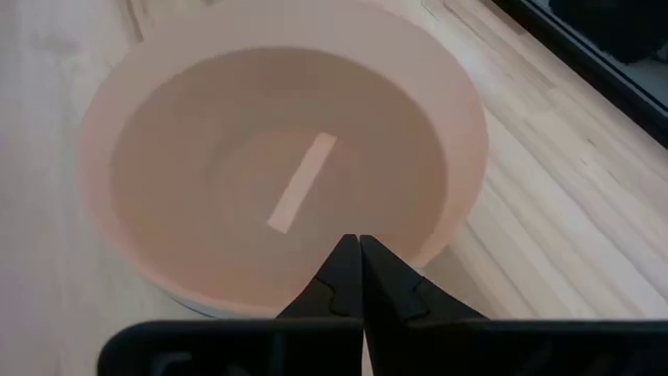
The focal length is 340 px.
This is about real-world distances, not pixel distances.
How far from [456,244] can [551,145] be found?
15.0cm

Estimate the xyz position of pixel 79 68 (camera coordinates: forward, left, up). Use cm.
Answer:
(28.2, 21.2, 10.2)

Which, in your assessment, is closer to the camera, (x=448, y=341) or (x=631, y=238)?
(x=448, y=341)

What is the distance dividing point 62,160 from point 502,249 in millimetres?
316

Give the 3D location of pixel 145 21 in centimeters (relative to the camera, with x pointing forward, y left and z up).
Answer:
(32.4, 18.0, 16.3)

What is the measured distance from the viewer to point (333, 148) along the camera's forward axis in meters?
0.22

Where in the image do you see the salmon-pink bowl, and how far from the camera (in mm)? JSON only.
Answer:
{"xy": [282, 171], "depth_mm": 216}

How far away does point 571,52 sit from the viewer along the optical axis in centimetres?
36.4

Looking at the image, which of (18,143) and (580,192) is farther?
(580,192)

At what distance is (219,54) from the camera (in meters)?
0.19

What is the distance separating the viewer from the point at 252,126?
21.8 centimetres

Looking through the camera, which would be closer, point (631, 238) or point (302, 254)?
point (302, 254)

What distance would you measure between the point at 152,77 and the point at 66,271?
0.12m

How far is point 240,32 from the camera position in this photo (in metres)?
0.19

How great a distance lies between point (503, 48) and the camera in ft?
1.23

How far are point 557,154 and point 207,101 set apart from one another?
29.2 cm

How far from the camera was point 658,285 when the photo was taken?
0.24 meters

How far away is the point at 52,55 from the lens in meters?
0.29
